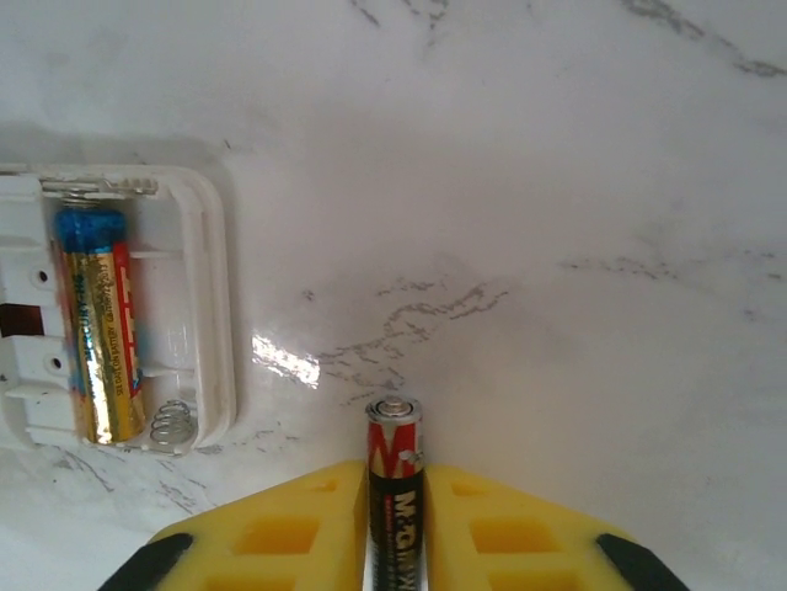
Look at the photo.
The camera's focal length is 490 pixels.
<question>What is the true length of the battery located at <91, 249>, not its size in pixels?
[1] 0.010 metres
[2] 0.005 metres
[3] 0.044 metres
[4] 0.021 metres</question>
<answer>3</answer>
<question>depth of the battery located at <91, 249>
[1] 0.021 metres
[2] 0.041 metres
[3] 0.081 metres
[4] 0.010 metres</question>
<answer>3</answer>
